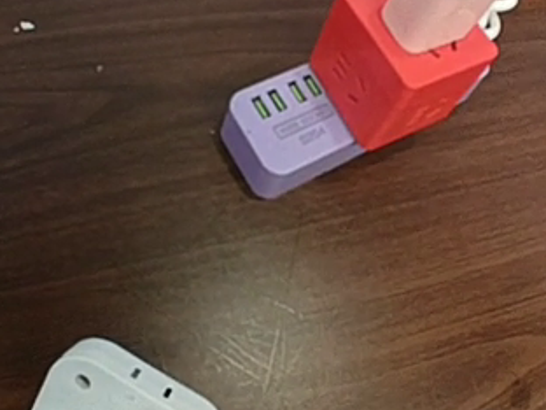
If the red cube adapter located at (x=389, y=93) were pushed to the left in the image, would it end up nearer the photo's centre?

Yes

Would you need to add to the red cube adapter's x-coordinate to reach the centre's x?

No

